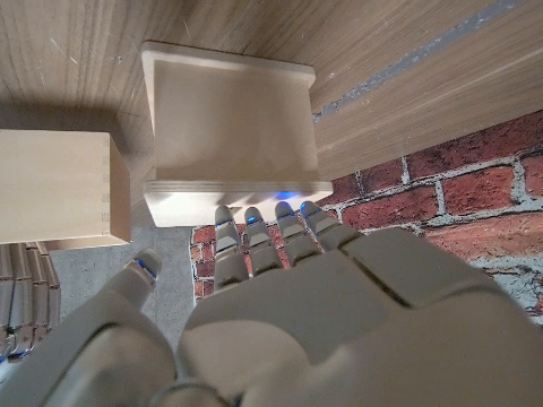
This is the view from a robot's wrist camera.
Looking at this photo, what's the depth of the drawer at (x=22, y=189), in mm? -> 190 millimeters.
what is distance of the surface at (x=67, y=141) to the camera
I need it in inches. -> 8.4 inches.
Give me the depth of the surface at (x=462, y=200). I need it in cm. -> 43.6 centimeters.
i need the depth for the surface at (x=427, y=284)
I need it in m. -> 0.064 meters.
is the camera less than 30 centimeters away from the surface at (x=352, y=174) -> No.
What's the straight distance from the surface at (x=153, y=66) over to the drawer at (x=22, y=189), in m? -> 0.145 meters.
